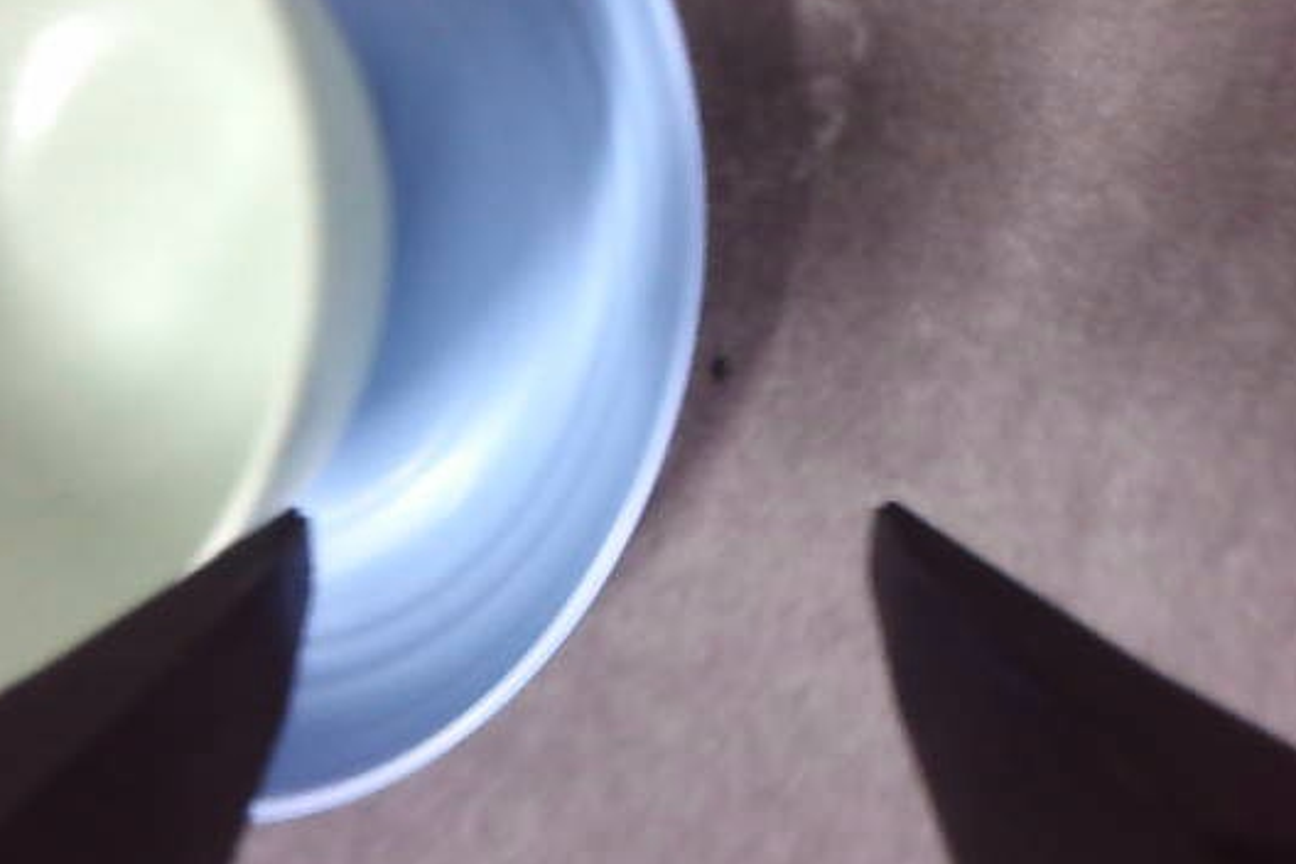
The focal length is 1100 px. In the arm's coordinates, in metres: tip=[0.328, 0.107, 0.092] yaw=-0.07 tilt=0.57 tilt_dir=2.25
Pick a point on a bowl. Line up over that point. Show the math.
Bowl: pixel (25, 185)
Where the gripper would land: (754, 469)
Gap right in the picture ≈ -0.144 m
Gap up in the picture ≈ 0.050 m
Picture right, in the arm's axes = (cos(yaw), sin(yaw)) = (cos(-0.07), sin(-0.07)) = (0.998, -0.070)
Picture up, in the arm's axes = (-sin(yaw), cos(yaw)) = (0.070, 0.998)
Move = gap right × picture right + gap up × picture up = -0.144 × (0.998, -0.070) + 0.050 × (0.070, 0.998) = (-0.140, 0.060) m
New position = tip + move = (0.328, 0.107) + (-0.140, 0.060) = (0.188, 0.167) m
Distance to move = √((-0.140)² + 0.060²) = 0.152 m
Lined up before the move (within 0.02 m)? 0.152 ≥ 0.02, so no
